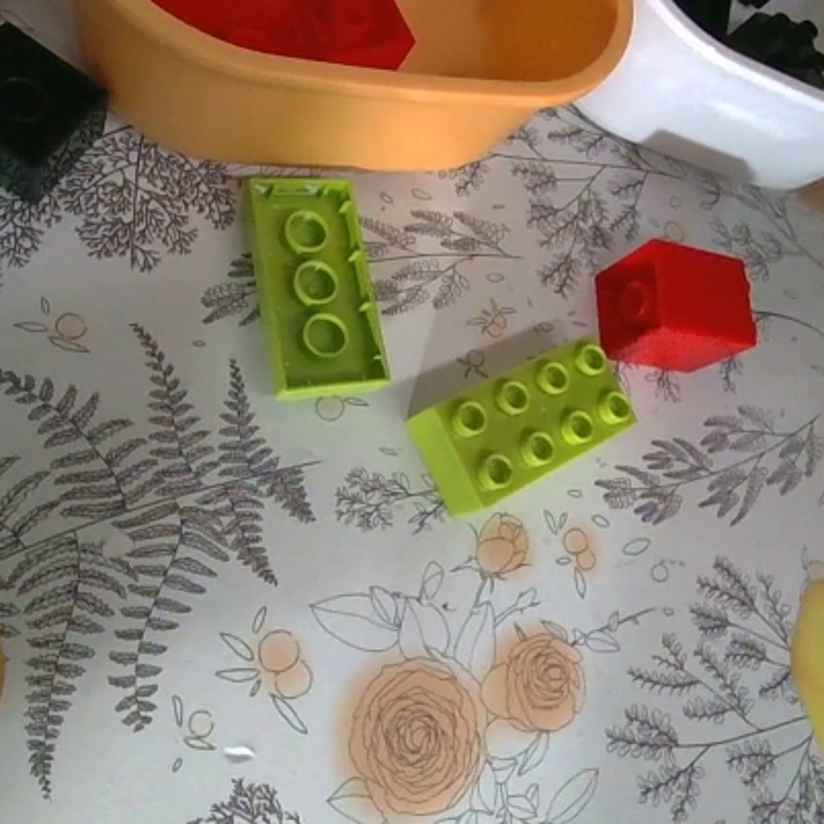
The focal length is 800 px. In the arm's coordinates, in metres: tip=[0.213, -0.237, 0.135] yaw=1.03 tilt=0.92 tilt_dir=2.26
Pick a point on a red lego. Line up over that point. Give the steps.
Red lego: at (675, 300)
Where the gripper would land: (200, 651)
Gap right in the picture ≈ 0.134 m
Gap up in the picture ≈ 0.101 m
Picture right, in the arm's axes = (cos(yaw), sin(yaw)) = (cos(1.03), sin(1.03)) = (0.515, 0.857)
Picture up, in the arm's axes = (-sin(yaw), cos(yaw)) = (-0.857, 0.515)
Move = gap right × picture right + gap up × picture up = 0.134 × (0.515, 0.857) + 0.101 × (-0.857, 0.515) = (-0.018, 0.167) m
Target = tip + move = (0.213, -0.237) + (-0.018, 0.167) = (0.195, -0.070) m
Length of the move = √((-0.018)² + 0.167²) = 0.168 m
Lined up to begin with (within 0.02 m)? 0.168 ≥ 0.02, so no
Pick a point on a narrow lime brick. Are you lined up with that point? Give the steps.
Narrow lime brick: at (525, 423)
Where the gripper would land: (200, 651)
Gap right in the picture ≈ 0.084 m
Gap up in the picture ≈ 0.061 m
Picture right, in the arm's axes = (cos(yaw), sin(yaw)) = (cos(1.03), sin(1.03)) = (0.515, 0.857)
Picture up, in the arm's axes = (-sin(yaw), cos(yaw)) = (-0.857, 0.515)
Move = gap right × picture right + gap up × picture up = 0.084 × (0.515, 0.857) + 0.061 × (-0.857, 0.515) = (-0.009, 0.103) m
Target = tip + move = (0.213, -0.237) + (-0.009, 0.103) = (0.204, -0.134) m
Length of the move = √((-0.009)² + 0.103²) = 0.103 m
Lined up (within 0.02 m)? 0.103 ≥ 0.02, so no
